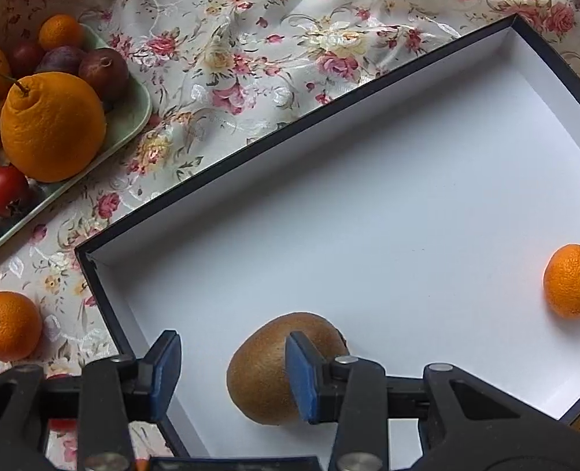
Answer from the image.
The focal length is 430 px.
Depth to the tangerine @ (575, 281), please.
The depth is 7.9 in.

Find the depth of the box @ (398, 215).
The camera is 9.6 in from the box @ (398, 215).

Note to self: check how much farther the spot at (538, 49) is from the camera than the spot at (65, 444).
About 1.8 in further away.

